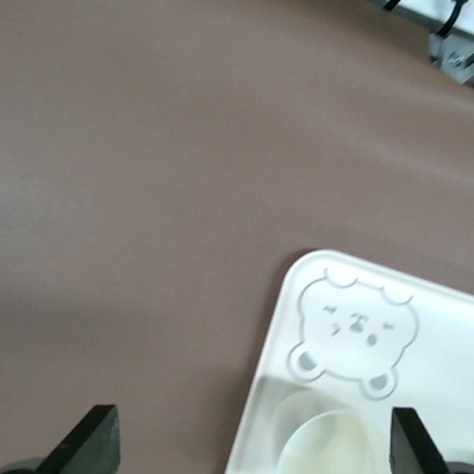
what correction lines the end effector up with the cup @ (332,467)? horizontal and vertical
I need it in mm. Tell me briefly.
Move 48 mm to the right and 115 mm down.
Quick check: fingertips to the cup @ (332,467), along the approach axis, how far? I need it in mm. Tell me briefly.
Approximately 179 mm.
